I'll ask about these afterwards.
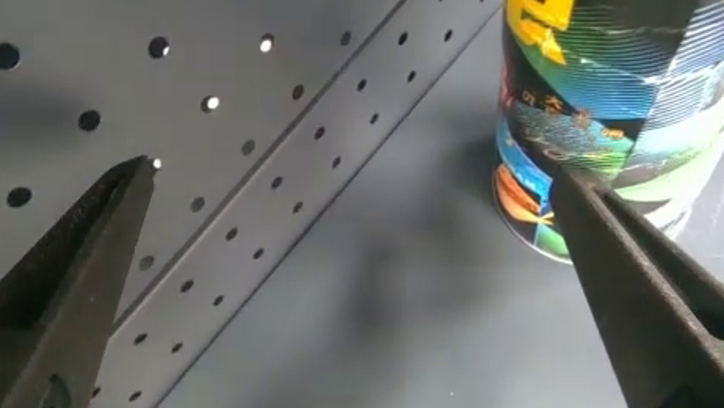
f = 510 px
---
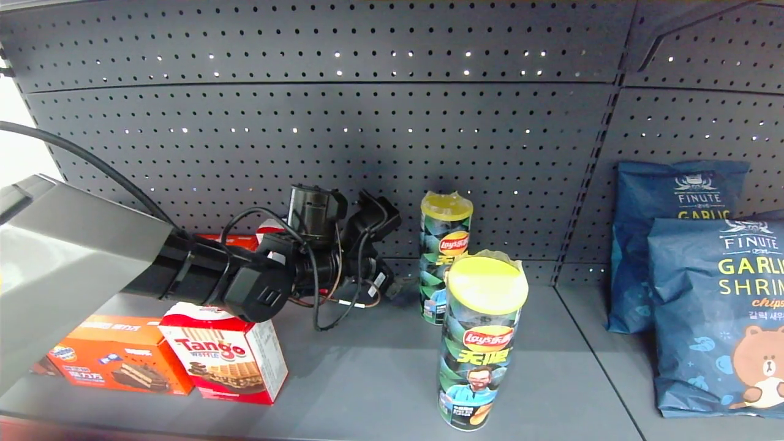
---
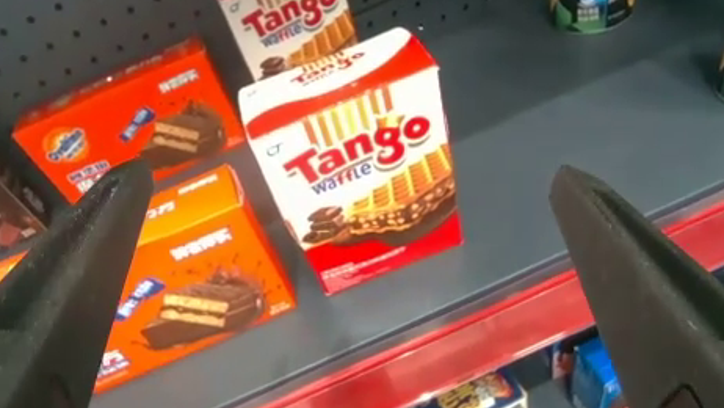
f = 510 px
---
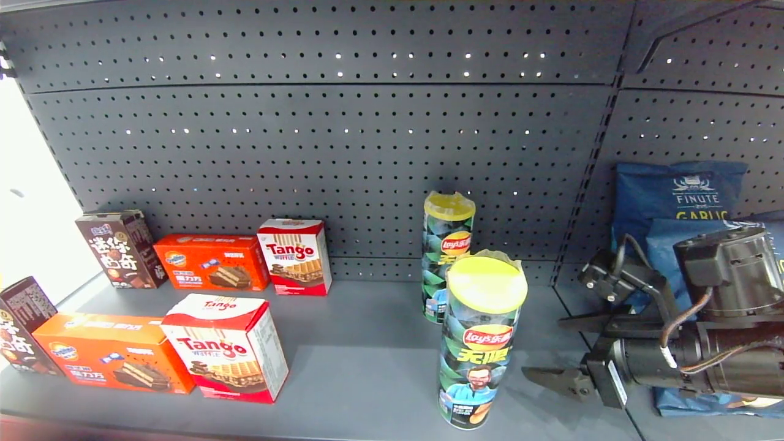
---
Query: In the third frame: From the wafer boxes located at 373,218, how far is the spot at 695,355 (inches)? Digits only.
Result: 9.0
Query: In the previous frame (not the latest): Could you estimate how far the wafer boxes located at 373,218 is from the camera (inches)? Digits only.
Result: 12.0
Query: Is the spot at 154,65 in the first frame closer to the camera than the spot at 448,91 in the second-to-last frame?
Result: Yes
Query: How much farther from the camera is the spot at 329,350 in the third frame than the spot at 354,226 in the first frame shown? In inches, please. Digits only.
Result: 3.5
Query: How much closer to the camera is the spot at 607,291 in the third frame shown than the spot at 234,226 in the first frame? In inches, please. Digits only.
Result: 3.2
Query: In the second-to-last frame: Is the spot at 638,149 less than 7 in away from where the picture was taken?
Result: No
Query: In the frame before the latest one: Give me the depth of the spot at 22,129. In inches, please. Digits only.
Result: 15.7
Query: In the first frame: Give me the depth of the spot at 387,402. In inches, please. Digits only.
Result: 7.5
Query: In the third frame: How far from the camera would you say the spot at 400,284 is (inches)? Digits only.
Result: 13.1
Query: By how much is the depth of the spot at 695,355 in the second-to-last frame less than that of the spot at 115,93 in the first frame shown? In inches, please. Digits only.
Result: 1.7
